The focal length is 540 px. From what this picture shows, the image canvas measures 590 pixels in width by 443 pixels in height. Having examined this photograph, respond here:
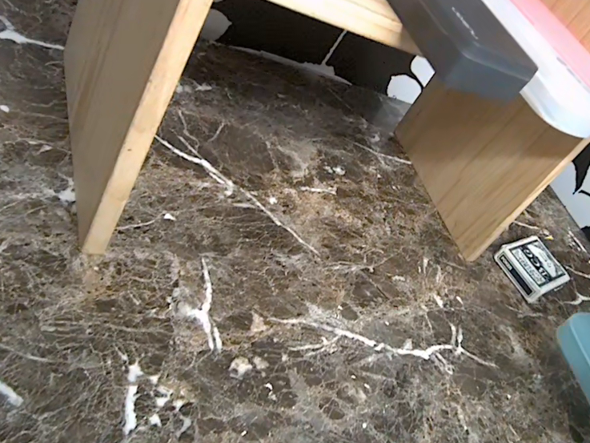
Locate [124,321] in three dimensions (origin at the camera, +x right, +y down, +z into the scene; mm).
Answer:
(-100, 56, 356)

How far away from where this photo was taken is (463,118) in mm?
590

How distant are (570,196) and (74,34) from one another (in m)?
0.809

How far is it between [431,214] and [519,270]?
117mm

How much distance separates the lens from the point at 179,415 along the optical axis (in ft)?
1.099

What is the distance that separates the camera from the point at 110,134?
336 mm

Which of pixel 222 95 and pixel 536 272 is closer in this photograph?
pixel 222 95

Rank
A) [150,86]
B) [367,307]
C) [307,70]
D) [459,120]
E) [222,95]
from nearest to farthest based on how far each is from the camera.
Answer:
[150,86] < [367,307] < [222,95] < [459,120] < [307,70]

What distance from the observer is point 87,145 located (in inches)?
14.98

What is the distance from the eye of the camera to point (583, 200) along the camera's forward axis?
878mm

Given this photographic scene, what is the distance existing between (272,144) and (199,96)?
81 mm

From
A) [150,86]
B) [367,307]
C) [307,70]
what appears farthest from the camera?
[307,70]

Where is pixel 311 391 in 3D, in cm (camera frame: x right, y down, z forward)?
(1.4, 10.8, 38.2)

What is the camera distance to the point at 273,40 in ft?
2.182

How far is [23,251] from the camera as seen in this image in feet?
1.167

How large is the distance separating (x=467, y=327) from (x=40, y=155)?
38.2 centimetres

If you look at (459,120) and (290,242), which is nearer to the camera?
(290,242)

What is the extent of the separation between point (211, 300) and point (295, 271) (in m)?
0.079

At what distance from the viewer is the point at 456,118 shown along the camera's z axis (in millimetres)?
597

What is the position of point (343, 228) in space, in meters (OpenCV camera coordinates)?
(0.048, 0.005, 0.512)

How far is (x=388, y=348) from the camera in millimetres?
441

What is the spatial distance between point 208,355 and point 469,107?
0.387 m

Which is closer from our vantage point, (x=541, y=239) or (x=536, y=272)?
(x=536, y=272)
